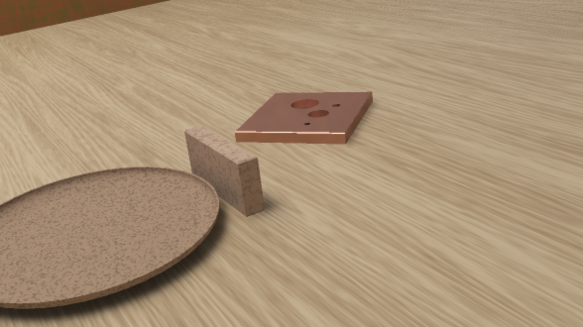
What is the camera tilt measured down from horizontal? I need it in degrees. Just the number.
23

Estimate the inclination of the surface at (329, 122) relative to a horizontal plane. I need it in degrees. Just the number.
1

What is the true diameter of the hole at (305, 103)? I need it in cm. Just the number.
2

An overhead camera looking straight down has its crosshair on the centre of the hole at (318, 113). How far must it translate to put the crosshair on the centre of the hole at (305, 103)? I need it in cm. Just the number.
3

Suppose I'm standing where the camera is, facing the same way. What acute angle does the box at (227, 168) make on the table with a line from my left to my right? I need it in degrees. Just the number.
58

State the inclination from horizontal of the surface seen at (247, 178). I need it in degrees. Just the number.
90

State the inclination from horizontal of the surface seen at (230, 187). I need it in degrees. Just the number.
90

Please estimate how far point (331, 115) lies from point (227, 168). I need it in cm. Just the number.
14

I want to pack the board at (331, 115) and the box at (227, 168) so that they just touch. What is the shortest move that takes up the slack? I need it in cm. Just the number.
5

